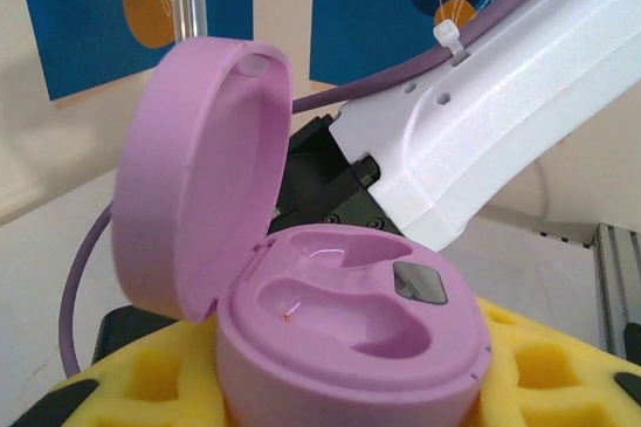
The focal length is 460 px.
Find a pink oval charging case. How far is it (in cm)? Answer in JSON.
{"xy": [353, 332], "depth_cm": 7.3}
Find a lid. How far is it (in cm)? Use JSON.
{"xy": [198, 218], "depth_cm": 7.5}
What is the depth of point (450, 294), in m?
0.081
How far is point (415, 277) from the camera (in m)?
0.084
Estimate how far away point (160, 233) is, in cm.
6.0
